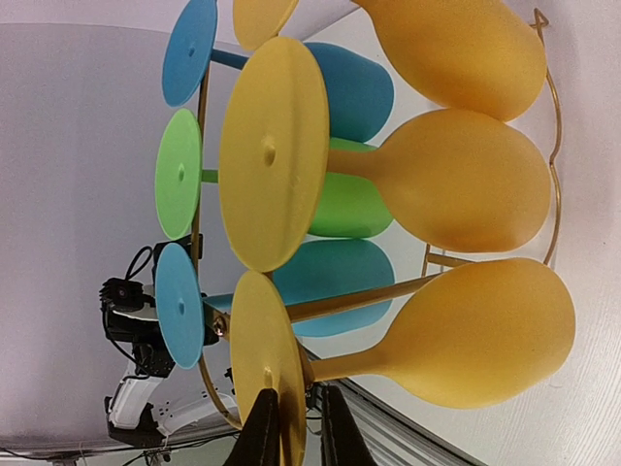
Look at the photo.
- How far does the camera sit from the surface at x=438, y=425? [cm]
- Depth: 40 cm.
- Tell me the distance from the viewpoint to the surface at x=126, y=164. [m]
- Roughly 0.67 m from the viewpoint.
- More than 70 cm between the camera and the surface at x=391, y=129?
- no
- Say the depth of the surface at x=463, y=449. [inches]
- The camera is 14 in from the surface at x=463, y=449.
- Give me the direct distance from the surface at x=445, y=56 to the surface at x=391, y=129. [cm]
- Straight line: 38 cm.
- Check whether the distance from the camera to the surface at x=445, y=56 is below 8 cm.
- no
